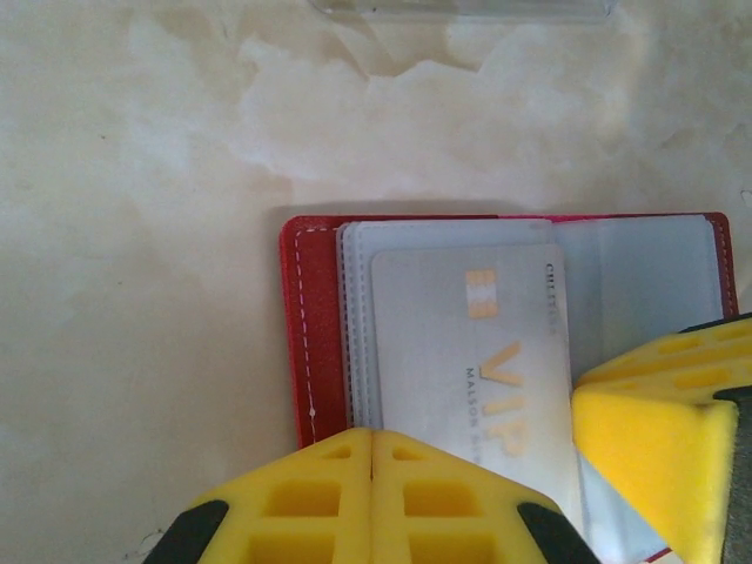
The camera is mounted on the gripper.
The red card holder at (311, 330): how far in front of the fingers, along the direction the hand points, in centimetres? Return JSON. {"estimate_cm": 1.3}
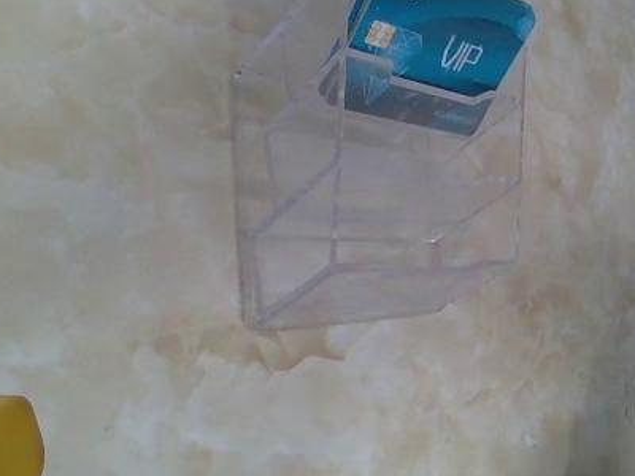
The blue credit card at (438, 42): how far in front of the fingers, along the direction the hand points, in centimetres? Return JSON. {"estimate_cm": 16.2}
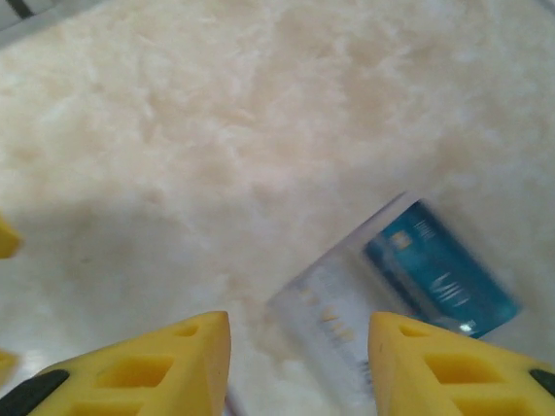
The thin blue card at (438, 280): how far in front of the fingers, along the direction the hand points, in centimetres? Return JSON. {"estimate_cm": 12.2}
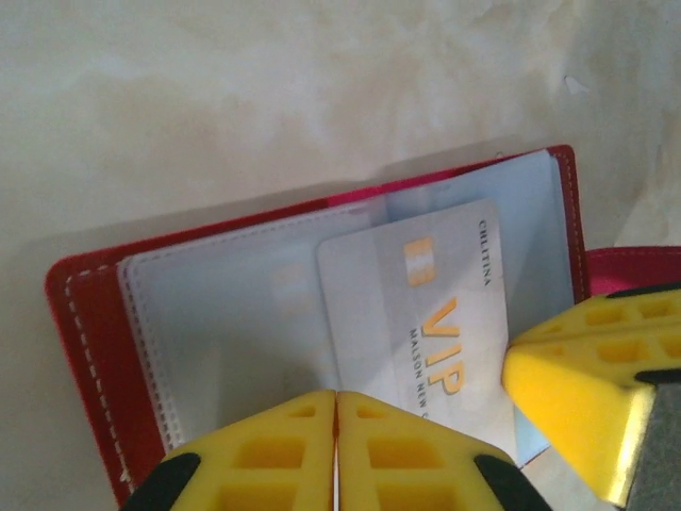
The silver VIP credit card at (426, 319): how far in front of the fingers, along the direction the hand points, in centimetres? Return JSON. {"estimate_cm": 2.0}
